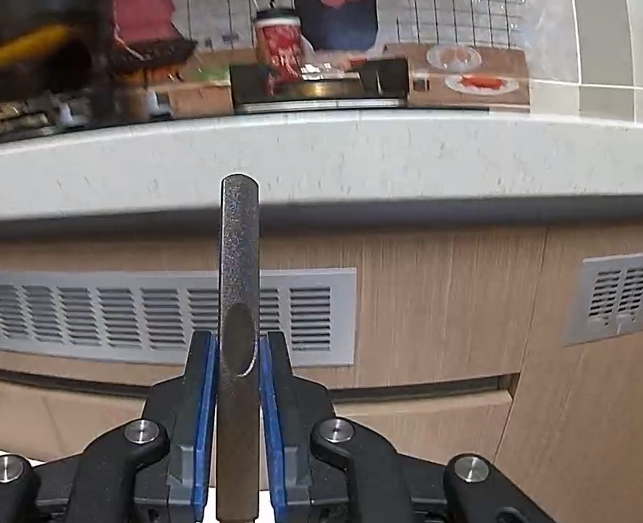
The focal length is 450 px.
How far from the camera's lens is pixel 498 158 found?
0.271 m

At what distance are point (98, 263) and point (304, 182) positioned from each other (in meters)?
0.173

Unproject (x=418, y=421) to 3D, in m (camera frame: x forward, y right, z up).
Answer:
(0.373, 0.090, -0.141)

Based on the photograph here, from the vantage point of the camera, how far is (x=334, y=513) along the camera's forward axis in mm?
75

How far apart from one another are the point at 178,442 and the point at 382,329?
268 millimetres

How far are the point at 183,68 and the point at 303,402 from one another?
0.833 meters

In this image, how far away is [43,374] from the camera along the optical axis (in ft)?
1.152

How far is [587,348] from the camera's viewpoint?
35.9 centimetres

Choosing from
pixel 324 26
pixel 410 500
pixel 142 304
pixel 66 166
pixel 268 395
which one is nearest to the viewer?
pixel 410 500

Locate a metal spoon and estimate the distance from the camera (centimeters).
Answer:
(238, 387), 11.6 centimeters

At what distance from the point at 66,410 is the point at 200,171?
28.4 centimetres

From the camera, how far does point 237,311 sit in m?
0.124

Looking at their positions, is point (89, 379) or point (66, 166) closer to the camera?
point (66, 166)

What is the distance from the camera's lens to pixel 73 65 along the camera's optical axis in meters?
0.488

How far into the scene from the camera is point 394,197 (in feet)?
0.913

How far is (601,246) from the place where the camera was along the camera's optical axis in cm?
32.5

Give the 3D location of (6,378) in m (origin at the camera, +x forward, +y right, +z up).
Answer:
(0.365, -0.315, -0.130)

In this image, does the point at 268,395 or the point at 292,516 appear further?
the point at 268,395
